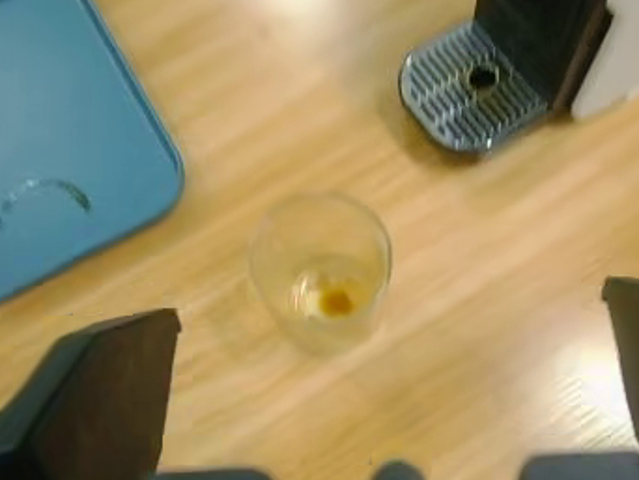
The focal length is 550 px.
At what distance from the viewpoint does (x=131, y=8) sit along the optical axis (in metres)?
0.461

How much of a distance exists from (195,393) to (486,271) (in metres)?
0.199

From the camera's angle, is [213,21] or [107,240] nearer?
[107,240]

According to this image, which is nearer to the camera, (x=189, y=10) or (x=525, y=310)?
(x=525, y=310)

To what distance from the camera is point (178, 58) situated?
43.9cm

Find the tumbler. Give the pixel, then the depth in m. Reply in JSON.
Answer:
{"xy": [320, 269], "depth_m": 0.356}

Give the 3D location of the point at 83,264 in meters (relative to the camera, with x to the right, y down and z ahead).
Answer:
(-0.152, 0.018, 0.384)

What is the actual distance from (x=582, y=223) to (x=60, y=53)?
38.2 cm

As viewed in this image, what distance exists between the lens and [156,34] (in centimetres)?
44.9

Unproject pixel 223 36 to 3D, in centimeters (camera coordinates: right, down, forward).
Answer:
(-6.6, -14.1, 44.3)

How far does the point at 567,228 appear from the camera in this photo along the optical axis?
14.01 inches

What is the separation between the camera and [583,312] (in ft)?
1.091

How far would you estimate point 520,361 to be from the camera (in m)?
0.325

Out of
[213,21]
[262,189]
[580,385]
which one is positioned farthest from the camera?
[213,21]

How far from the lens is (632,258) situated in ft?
1.124

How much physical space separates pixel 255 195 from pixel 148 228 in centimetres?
7.3

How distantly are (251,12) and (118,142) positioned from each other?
5.34 inches

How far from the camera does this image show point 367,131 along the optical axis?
0.400 metres
